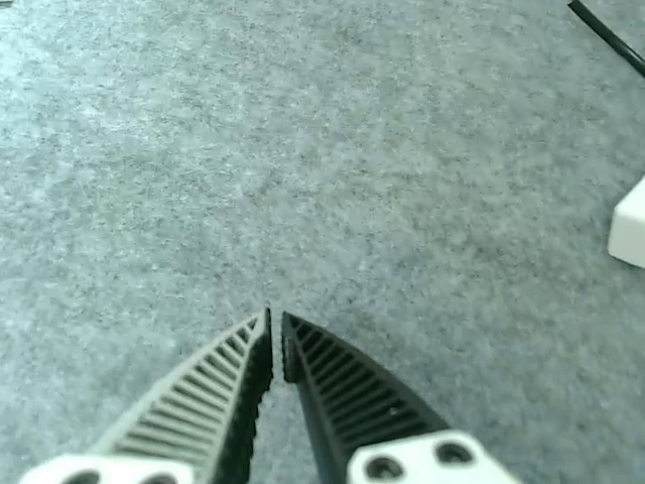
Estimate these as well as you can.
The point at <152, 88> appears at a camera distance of 7.9 inches.
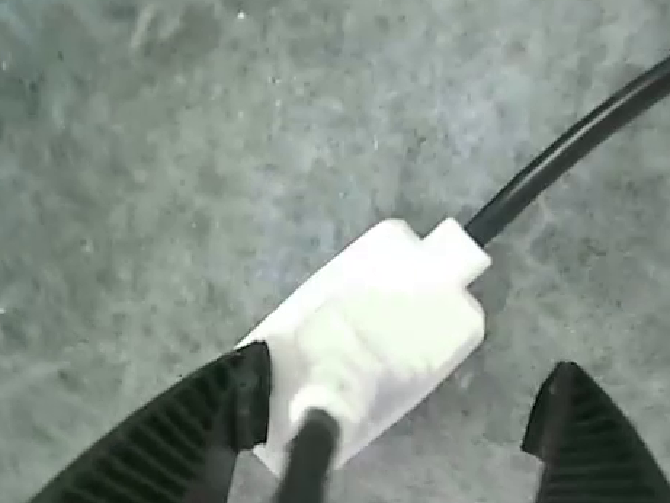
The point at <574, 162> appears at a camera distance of 4.8 inches.
